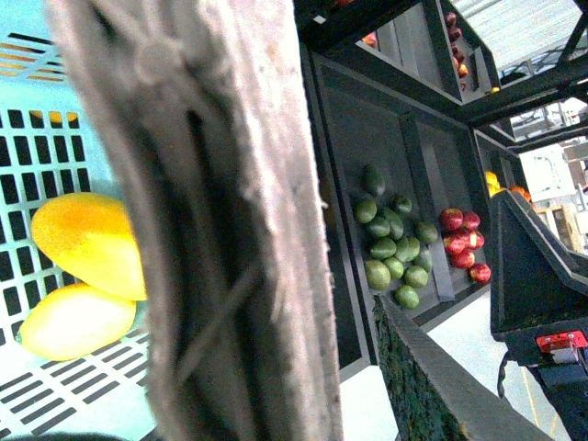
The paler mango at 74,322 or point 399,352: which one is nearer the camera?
point 399,352

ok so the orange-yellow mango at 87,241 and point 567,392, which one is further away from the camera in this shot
the orange-yellow mango at 87,241

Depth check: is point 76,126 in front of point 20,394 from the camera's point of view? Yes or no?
no

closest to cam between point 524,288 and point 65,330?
point 524,288

